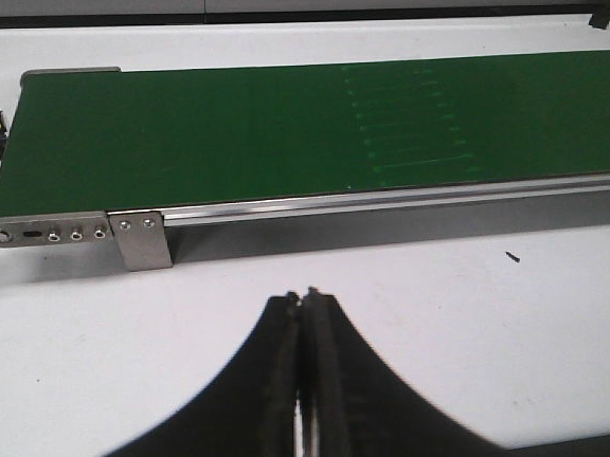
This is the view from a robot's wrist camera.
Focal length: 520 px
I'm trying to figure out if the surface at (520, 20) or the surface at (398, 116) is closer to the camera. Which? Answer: surface at (398, 116)
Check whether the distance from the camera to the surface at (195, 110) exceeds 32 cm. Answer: Yes.
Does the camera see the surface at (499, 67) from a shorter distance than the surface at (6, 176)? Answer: No.
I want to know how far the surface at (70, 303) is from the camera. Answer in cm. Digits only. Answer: 38.7
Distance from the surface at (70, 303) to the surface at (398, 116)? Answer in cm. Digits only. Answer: 29.3
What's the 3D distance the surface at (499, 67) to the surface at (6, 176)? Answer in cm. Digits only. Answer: 41.9
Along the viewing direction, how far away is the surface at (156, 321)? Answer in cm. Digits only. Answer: 38.5
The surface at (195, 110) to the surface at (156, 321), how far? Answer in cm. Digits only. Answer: 16.7
